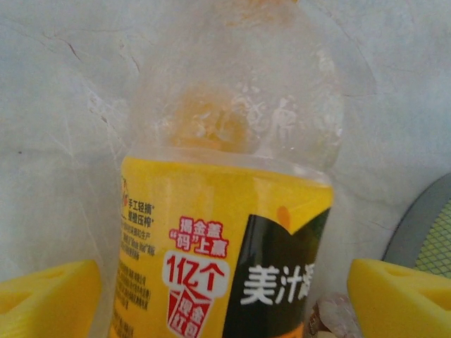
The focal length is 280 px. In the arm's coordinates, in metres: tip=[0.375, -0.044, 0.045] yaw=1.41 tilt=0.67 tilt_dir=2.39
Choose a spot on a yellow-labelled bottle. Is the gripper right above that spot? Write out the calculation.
Yellow-labelled bottle: at (225, 212)
Where the gripper would land: (223, 274)
Error right in the picture ≈ -0.015 m
Error up in the picture ≈ 0.023 m
Picture right, in the arm's axes = (cos(yaw), sin(yaw)) = (cos(1.41), sin(1.41)) = (0.160, 0.987)
Picture up, in the arm's axes = (-sin(yaw), cos(yaw)) = (-0.987, 0.160)
Move = error right × picture right + error up × picture up = -0.015 × (0.160, 0.987) + 0.023 × (-0.987, 0.160) = (-0.025, -0.011) m
Goal = tip + move = (0.375, -0.044) + (-0.025, -0.011) = (0.350, -0.055) m
Length of the move = √((-0.025)² + (-0.011)²) = 0.027 m
Lined up (within 0.02 m)? 0.027 ≥ 0.02, so no
